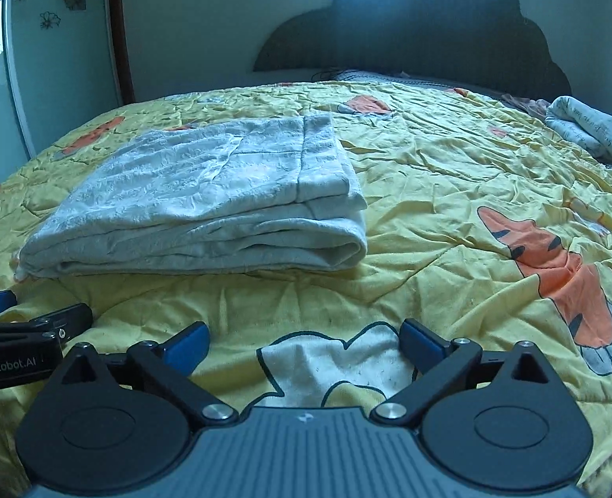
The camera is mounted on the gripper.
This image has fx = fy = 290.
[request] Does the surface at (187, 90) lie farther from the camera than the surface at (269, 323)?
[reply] yes
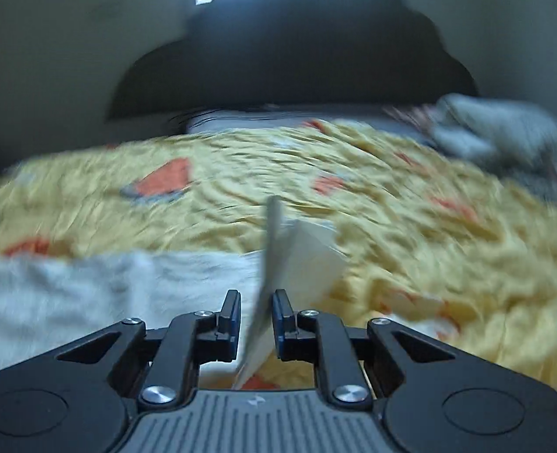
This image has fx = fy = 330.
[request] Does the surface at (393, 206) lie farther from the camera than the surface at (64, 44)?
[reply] no
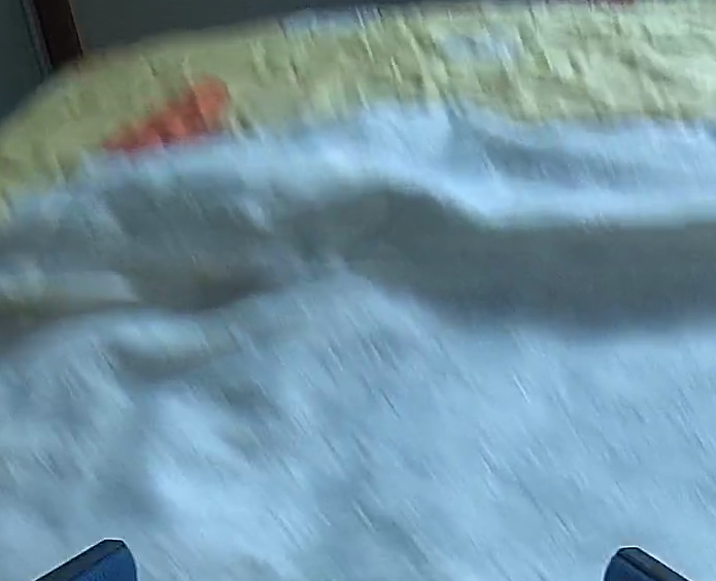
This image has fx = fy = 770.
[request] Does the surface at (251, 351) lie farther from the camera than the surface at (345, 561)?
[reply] yes
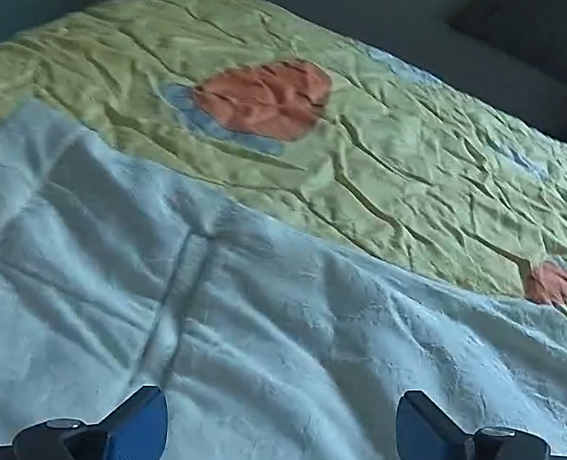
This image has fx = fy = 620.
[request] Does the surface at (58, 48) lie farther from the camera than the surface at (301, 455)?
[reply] yes
